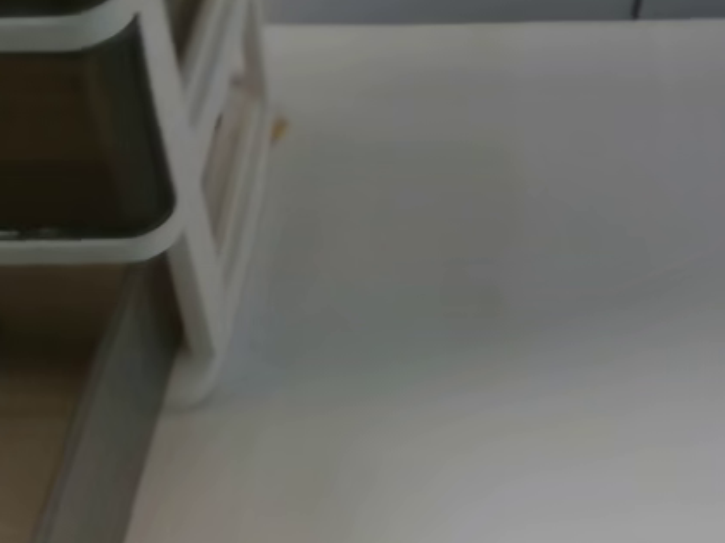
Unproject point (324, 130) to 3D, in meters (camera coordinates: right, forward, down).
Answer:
(-0.020, 0.568, -0.075)

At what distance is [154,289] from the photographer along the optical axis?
1.366 feet

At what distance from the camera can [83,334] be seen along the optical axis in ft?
1.572

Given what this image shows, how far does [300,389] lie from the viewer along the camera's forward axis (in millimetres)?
453

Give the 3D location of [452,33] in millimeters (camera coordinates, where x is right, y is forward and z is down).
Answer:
(53, 624, -139)

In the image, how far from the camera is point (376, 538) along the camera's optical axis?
402mm

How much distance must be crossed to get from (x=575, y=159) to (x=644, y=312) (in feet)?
0.346

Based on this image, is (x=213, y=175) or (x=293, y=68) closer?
(x=213, y=175)

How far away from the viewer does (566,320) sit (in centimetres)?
47.1

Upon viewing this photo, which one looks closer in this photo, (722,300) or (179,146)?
(179,146)

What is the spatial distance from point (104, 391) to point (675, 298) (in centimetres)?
25.7

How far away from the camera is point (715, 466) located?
1.362 feet

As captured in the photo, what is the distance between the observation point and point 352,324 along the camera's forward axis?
0.477 meters

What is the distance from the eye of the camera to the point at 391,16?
0.719 m

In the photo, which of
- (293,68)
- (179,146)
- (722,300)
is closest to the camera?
(179,146)

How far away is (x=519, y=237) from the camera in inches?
20.02

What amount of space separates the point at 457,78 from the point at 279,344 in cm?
20.7

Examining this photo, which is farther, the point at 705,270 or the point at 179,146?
the point at 705,270

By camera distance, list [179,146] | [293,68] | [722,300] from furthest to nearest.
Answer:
[293,68] > [722,300] > [179,146]

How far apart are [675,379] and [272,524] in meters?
0.181

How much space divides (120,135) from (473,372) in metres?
0.183

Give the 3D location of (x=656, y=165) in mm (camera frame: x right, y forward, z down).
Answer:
(151, 538, -55)

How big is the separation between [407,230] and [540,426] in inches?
5.04
